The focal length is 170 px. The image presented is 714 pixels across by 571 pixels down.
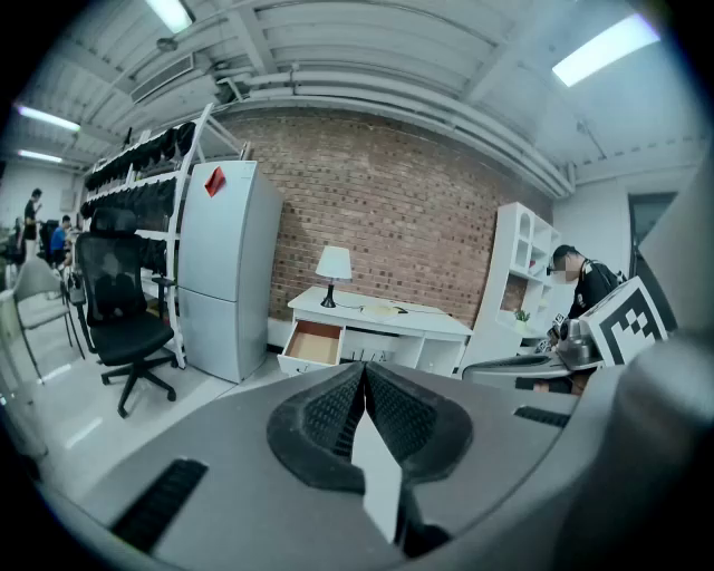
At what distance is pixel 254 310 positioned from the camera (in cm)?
120.1

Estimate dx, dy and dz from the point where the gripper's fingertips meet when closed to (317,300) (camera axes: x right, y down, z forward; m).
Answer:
(-0.304, 0.064, 1.010)

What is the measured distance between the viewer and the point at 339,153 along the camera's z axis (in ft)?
4.421

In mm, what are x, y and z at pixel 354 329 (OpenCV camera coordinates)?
(-63, 426, 1514)

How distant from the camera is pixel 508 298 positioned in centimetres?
161.3

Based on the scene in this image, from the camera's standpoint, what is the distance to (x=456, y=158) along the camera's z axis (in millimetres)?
1418

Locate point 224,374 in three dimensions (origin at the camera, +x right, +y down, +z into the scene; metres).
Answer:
(-1.030, 0.689, 0.979)

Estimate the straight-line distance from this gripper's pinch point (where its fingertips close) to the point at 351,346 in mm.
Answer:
1546

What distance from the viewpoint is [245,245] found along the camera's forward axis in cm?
93.6

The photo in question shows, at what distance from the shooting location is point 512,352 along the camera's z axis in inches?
44.25

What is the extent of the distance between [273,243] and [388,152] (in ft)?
4.511

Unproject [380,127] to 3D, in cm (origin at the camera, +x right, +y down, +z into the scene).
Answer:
(19.9, -155.9, 132.5)

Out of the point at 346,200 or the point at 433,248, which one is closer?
the point at 346,200

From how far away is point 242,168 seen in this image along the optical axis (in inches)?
30.13

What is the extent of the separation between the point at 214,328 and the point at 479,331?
7.854 feet

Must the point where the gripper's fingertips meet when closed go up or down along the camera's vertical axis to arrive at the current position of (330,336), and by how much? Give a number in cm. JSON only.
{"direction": "down", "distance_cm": 30.3}

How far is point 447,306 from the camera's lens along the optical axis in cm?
166.1

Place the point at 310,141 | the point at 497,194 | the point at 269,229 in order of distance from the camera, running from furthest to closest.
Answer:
1. the point at 497,194
2. the point at 310,141
3. the point at 269,229

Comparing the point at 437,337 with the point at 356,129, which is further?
the point at 356,129

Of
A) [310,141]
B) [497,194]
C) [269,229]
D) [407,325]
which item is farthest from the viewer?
[497,194]

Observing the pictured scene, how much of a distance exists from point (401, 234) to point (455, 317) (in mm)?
1075

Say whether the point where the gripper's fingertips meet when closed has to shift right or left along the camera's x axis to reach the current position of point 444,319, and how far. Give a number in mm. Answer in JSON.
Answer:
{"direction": "right", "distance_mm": 655}

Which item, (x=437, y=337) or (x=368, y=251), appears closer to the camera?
(x=437, y=337)

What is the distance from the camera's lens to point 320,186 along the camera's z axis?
139.1cm

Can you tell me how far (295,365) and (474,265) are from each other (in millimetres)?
1873

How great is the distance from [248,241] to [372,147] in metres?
1.384

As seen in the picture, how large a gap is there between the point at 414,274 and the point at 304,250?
1061mm
